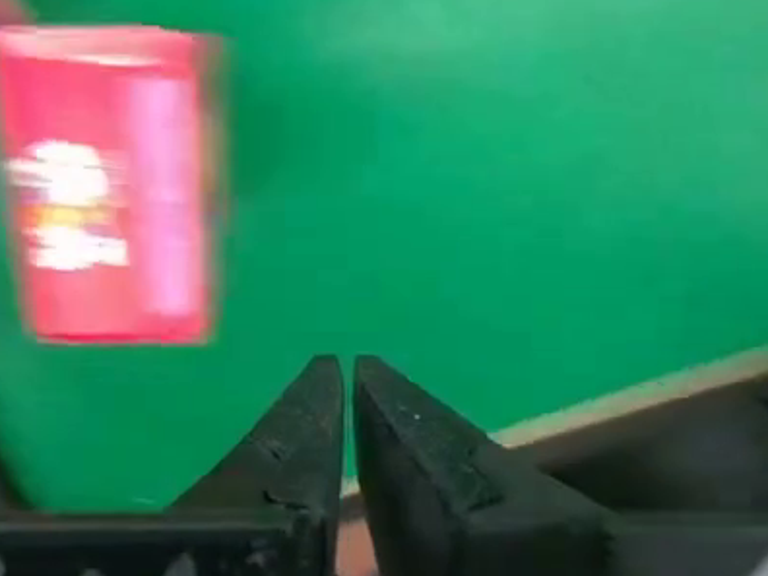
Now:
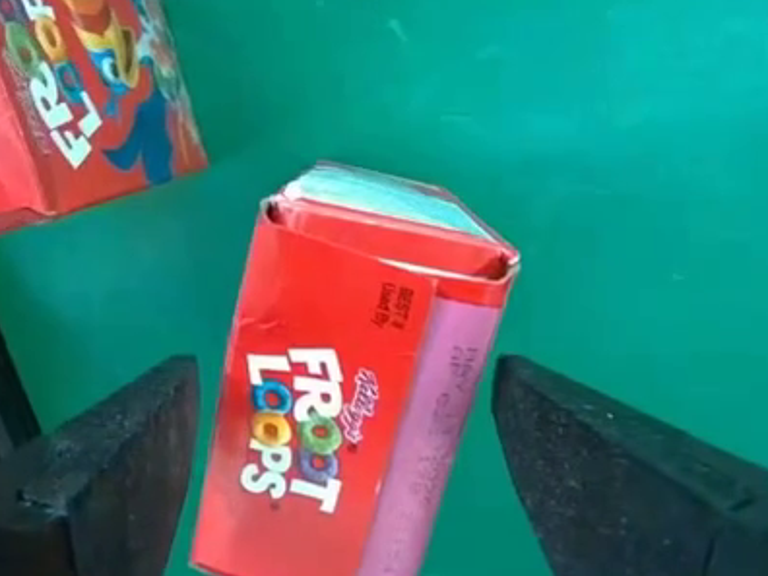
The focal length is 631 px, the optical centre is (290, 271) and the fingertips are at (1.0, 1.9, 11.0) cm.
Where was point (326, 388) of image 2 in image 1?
[92, 176]
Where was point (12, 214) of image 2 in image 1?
out of view
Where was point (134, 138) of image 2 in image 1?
out of view
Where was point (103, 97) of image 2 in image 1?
out of view
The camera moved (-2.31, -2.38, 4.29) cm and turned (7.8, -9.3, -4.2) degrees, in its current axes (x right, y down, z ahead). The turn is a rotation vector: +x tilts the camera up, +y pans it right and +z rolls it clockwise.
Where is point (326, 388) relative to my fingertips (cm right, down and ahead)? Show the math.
In image 1: (92, 176)
Lens distortion: small
Corrected for the turn = (92, 176) rotated by (-7.8, 9.3, 4.2) degrees = (206, 255)
Disparity in y = 255 - 388 = -133 px
Pixels from centre = 255 - 271 = -16 px
Depth = (focal length * move down - pixels from centre * move ahead) / disparity = (631 * (-2.38) - (-16) * 4.29) / (-133) = (-1501.78 - (-68.64)) / (-133) = -1433.14 / (-133) = 10.8 cm
Right of the camera = (x - centre x) * depth / focal length = (326 - 290) * 10.8 / 631 = 0.6 cm
Down from the camera = (y - centre y) * depth / focal length = (388 - 271) * 10.8 / 631 = 2.0 cm
Offset = (right, down, depth) - fingertips = (0.6, 2.0, 10.8) - (1.0, 1.9, 11.0) = (-0.4, 0.1, -0.2) cm
Would closing now pinch that exact spot? yes
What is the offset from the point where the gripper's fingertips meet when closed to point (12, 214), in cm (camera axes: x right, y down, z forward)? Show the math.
In image 1: out of view, so can't triangulate
Depth by eye ≈ 10.7 cm
Right of the camera = (x - centre x) * depth / focal length = (12 - 290) * 10.7 / 631 = -4.7 cm
Down from the camera = (y - centre y) * depth / focal length = (214 - 271) * 10.7 / 631 = -1.0 cm
Offset = (right, down, depth) - fingertips = (-4.7, -1.0, 10.7) - (1.0, 1.9, 11.0) = (-5.7, -2.9, -0.3) cm
Would closing now pinch that exact spot? no
